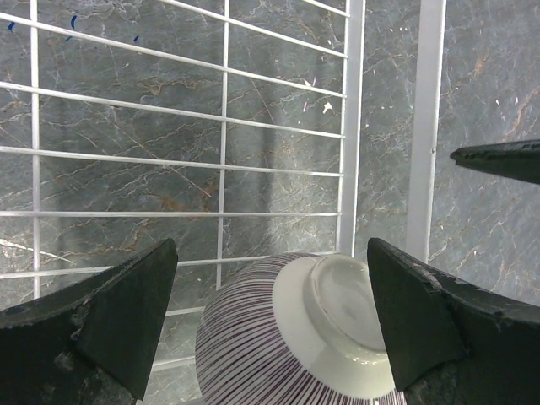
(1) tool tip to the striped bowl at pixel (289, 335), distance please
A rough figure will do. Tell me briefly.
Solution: 44 millimetres in a straight line.
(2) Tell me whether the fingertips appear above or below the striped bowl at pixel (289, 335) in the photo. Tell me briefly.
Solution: In the photo, the fingertips are above the striped bowl at pixel (289, 335).
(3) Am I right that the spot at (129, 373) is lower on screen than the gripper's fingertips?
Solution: Yes.
